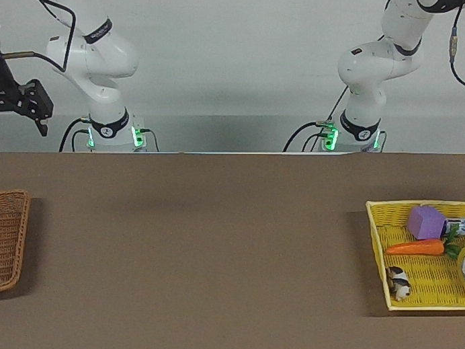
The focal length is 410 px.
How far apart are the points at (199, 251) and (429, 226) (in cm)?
56.6
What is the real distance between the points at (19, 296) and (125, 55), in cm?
67.4
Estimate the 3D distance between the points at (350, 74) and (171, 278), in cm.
72.5
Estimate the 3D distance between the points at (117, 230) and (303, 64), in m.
1.11
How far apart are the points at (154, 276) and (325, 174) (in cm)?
57.7
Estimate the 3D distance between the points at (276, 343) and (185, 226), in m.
0.38
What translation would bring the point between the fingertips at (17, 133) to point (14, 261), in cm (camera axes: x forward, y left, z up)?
23.6, 12.7, -24.2
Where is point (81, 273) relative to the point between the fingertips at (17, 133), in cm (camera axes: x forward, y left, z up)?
28.1, -1.3, -27.3
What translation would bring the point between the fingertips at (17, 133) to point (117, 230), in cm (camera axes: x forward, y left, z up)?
35.9, -8.0, -16.9
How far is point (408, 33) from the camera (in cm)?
100.4
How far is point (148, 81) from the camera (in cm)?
176.7
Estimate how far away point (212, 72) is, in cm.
173.6
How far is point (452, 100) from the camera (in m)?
1.85
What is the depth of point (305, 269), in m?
1.01
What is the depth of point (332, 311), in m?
0.95
